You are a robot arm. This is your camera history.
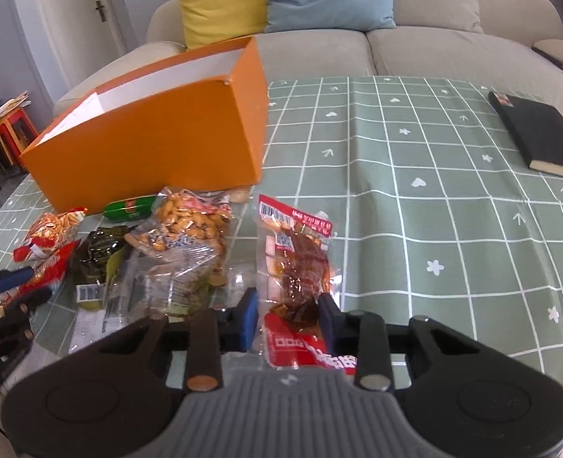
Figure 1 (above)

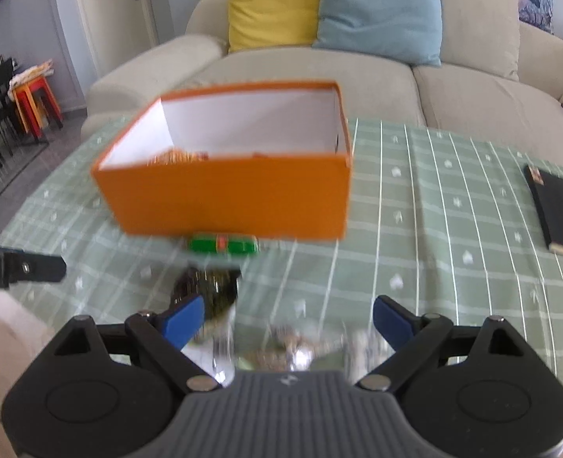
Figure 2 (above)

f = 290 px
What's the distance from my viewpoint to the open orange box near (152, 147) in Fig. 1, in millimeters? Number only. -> 263
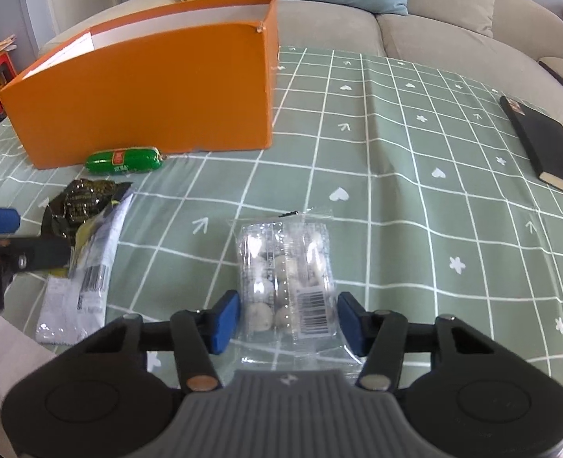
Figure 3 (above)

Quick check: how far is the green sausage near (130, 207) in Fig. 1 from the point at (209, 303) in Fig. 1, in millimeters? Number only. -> 153
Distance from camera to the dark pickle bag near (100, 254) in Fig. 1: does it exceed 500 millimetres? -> No.
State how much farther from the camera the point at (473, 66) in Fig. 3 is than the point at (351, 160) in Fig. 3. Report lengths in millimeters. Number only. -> 204
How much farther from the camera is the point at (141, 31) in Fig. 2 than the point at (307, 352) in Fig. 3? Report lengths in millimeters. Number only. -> 2084
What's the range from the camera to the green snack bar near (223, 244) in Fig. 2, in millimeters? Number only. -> 331
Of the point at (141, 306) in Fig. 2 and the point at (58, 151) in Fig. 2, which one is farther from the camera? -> point at (58, 151) in Fig. 2
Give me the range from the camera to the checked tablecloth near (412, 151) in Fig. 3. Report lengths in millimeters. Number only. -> 265
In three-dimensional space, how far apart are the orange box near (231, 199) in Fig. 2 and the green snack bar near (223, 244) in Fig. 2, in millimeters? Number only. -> 55
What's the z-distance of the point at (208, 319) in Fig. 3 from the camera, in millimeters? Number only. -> 99
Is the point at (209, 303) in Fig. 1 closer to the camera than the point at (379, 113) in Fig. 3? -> Yes.
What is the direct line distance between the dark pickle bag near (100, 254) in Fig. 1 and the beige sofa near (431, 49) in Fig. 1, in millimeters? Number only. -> 766
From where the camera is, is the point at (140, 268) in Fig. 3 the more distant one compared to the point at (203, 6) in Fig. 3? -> No.
